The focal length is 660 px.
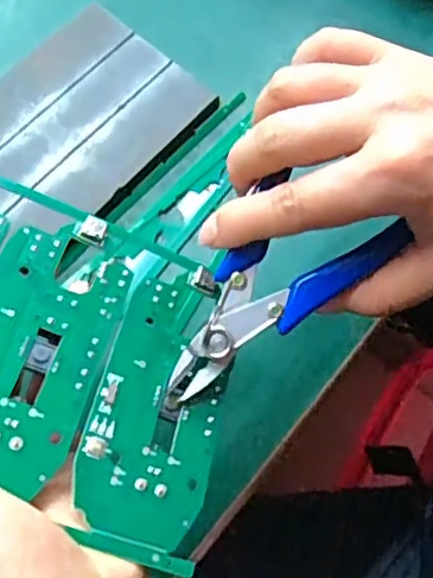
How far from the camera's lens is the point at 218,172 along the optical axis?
34.9 cm

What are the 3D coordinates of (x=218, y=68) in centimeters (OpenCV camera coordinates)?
(0.1, -12.7, 36.7)

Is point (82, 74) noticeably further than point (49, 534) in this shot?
Yes

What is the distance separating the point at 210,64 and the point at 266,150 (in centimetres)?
16.6

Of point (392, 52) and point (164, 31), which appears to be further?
point (164, 31)

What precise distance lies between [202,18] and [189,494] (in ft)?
0.876

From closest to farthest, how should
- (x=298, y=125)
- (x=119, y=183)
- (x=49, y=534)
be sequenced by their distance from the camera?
(x=49, y=534), (x=298, y=125), (x=119, y=183)

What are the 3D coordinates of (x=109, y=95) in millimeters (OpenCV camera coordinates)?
(-58, -107, 357)

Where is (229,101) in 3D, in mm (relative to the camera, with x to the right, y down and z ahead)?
(7, -105, 359)

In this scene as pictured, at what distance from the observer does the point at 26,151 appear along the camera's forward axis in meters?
0.350

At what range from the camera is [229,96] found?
35.9 centimetres

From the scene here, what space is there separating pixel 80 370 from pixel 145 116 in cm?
16.8

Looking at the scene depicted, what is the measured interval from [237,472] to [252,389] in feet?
0.117

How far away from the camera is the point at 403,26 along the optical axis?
382 mm

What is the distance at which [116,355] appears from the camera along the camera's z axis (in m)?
0.245

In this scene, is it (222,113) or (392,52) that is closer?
(392,52)

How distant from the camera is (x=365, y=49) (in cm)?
23.6

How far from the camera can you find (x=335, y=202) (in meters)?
0.215

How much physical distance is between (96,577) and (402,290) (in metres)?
0.132

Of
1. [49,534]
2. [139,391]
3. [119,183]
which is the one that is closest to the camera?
[49,534]

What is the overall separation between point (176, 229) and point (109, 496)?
15.1 centimetres

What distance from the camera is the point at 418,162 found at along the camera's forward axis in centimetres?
20.2

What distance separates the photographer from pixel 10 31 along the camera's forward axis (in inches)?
14.76
